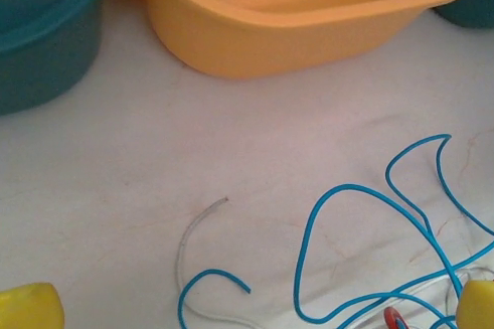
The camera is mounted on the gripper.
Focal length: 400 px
What depth would a depth sensor at the camera report for the orange bin near (262,46)?
The camera is 16 cm from the orange bin near (262,46).
Move the end effector until it points at the orange bin near (262,46) — how far in each direction, sideways and vertical?
Roughly 0 cm right and 4 cm up.
